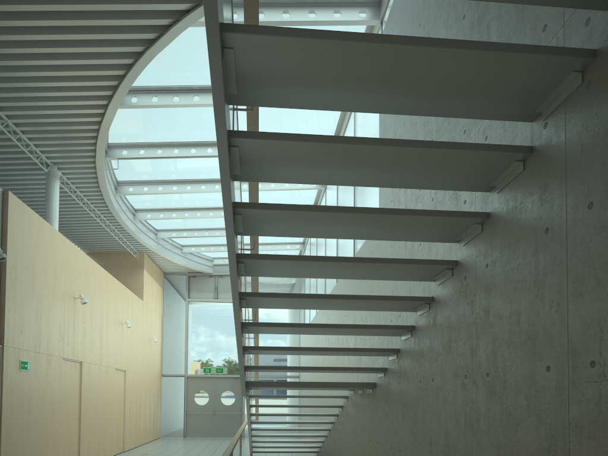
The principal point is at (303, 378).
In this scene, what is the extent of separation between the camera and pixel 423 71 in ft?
7.04

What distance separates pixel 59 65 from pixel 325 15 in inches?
127

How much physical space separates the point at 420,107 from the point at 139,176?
30.6 feet

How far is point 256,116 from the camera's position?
10.8 ft

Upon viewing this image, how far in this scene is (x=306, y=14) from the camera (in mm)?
5870

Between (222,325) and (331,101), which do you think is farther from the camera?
(222,325)

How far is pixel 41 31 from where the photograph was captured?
17.7ft

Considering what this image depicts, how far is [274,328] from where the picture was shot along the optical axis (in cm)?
443

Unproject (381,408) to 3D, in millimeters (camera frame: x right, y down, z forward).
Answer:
(863, 332, 5615)

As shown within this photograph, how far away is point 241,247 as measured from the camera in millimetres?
4606

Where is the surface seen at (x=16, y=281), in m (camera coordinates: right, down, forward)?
(-3.95, -1.33, 6.92)

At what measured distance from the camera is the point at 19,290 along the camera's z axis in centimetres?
701

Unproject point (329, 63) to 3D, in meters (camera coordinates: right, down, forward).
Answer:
(0.11, -1.31, 2.10)

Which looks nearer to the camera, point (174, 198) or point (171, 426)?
point (174, 198)

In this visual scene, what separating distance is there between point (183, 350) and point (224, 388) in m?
1.90

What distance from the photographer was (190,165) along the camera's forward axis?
9983mm

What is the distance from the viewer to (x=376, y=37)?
6.48ft

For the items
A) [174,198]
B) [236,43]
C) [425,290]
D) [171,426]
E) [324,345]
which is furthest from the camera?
[171,426]

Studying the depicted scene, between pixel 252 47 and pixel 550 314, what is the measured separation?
1.73 metres

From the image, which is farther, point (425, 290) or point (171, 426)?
point (171, 426)

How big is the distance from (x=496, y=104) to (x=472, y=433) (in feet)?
6.04

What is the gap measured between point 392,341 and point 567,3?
134 inches

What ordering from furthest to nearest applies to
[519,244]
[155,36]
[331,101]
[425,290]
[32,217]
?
1. [32,217]
2. [155,36]
3. [425,290]
4. [519,244]
5. [331,101]
